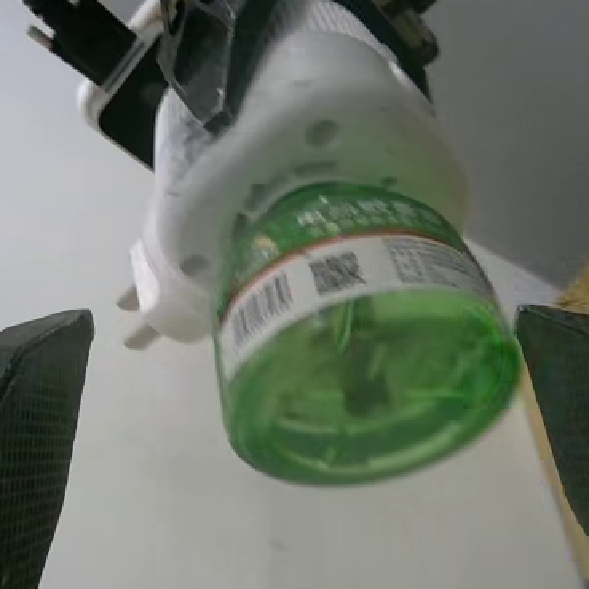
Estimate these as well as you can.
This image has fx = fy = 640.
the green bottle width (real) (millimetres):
44
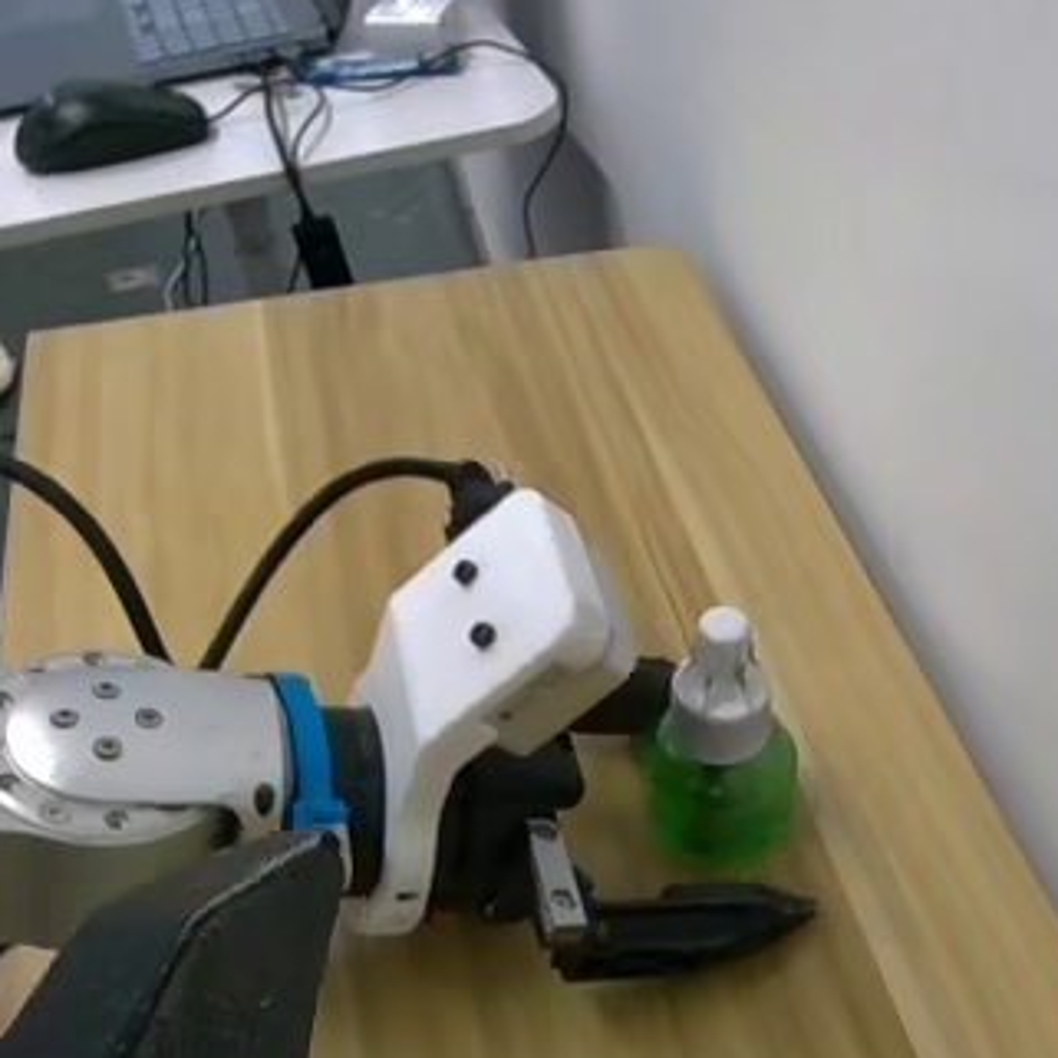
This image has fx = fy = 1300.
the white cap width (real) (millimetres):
28
